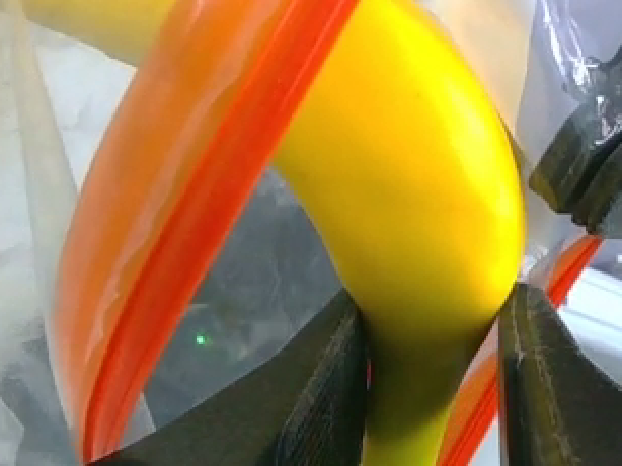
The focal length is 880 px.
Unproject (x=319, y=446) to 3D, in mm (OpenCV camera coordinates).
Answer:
(1, 23, 96)

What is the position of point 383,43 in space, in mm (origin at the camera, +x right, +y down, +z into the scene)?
(8, -22, 100)

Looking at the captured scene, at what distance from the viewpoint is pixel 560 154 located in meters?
0.13

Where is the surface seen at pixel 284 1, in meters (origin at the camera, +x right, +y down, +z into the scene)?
(-0.002, -0.022, 0.086)

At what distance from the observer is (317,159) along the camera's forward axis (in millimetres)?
107

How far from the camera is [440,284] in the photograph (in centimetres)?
11.7

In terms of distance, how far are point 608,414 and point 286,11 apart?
0.168 ft

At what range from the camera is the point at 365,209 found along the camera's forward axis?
111 millimetres

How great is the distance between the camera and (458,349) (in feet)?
0.41

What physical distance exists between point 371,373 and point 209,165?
51mm

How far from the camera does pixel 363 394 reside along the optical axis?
0.431 ft

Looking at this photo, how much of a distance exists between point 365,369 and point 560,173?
0.04 metres

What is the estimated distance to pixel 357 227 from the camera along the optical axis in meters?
0.11

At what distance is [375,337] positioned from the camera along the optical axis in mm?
127

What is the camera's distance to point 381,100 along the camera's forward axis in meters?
0.10
